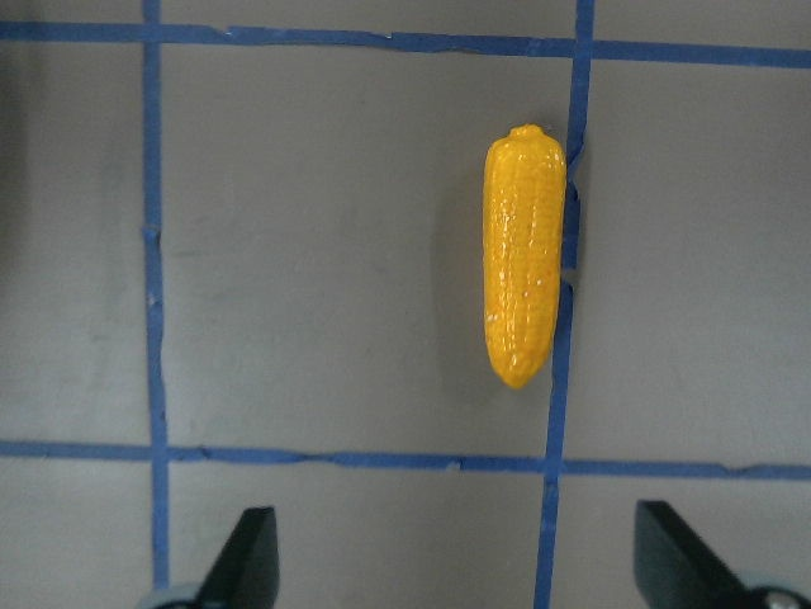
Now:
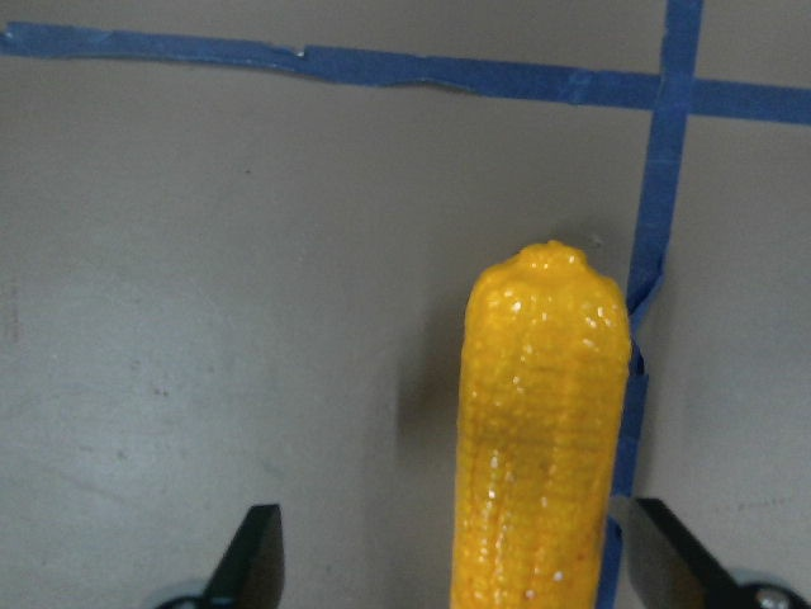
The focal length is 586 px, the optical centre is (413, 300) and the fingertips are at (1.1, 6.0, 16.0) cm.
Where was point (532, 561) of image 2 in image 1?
[526, 277]
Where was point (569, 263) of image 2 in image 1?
[535, 131]
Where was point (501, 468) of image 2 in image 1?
[508, 232]
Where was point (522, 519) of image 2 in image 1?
[520, 256]
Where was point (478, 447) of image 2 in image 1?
[496, 224]
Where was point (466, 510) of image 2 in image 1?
[492, 258]
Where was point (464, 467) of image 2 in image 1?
[489, 236]
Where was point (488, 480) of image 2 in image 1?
[502, 239]
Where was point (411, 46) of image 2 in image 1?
[446, 30]
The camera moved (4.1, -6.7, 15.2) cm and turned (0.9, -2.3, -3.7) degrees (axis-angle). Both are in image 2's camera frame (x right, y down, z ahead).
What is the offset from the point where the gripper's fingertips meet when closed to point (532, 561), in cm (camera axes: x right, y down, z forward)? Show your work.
Match in image 1: (526, 277)
Lens distortion: small
Without the rotation = (526, 277) rotated by (-0.9, 2.3, 3.7) degrees = (552, 294)
Disparity in y = 294 − 561 = -267 px
Pixels from centre = 294 − 300 = -6 px
Depth = (focal length × move down − pixels from centre × move ahead) ÷ disparity = (586 × (-6.7) − (-6) × 15.2) ÷ (-267) = (-3926.2 − (-91.2)) ÷ (-267) = -3835 ÷ (-267) = 14.4 cm
Right of the camera = (x − centre x) × depth ÷ focal length = (532 − 413) × 14.4 ÷ 586 = 2.9 cm
Down from the camera = (y − centre y) × depth ÷ focal length = (561 − 300) × 14.4 ÷ 586 = 6.4 cm
From the fingertips = (right, down, depth) − fingertips = (2.9, 6.4, 14.4) − (1.1, 6.0, 16.0) = (1.8, 0.4, -1.6) cm
Between the fingers? yes
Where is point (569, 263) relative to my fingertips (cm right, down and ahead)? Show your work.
Match in image 1: (535, 131)
Lens distortion: small
Without the rotation = (535, 131) rotated by (-0.9, 2.3, 3.7) degrees = (570, 148)
Disparity in y = 148 − 263 = -115 px
Pixels from centre = 148 − 300 = -152 px
Depth = (focal length × move down − pixels from centre × move ahead) ÷ disparity = (586 × (-6.7) − (-152) × 15.2) ÷ (-115) = (-3926.2 − (-2310.4)) ÷ (-115) = -1615.8 ÷ (-115) = 14.1 cm
Right of the camera = (x − centre x) × depth ÷ focal length = (569 − 413) × 14.1 ÷ 586 = 3.8 cm
Down from the camera = (y − centre y) × depth ÷ focal length = (263 − 300) × 14.1 ÷ 586 = -0.9 cm
From the fingertips = (right, down, depth) − fingertips = (3.8, -0.9, 14.1) − (1.1, 6.0, 16.0) = (2.7, -6.9, -1.9) cm
Between the fingers? no
